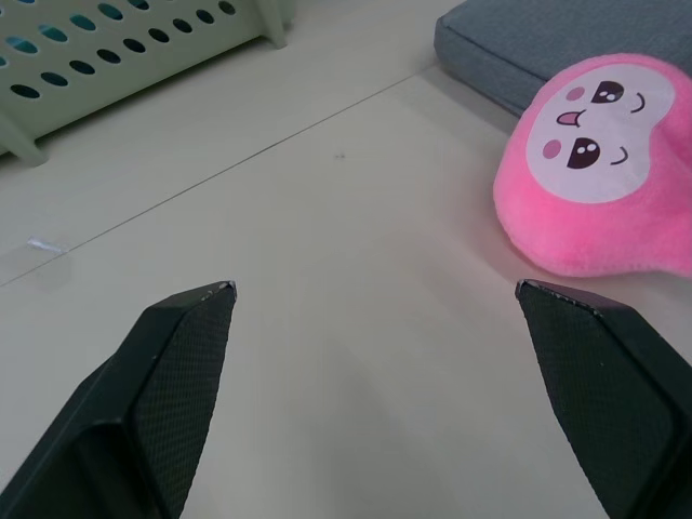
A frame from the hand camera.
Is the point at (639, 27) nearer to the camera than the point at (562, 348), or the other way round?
The point at (562, 348).
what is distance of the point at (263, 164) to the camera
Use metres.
Around 0.289 m.
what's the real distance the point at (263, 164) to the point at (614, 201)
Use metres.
Around 0.206 m.
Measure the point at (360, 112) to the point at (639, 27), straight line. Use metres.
Around 0.183 m.
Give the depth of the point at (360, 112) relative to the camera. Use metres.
Around 0.313 m.
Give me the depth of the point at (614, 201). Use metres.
Around 0.173 m.
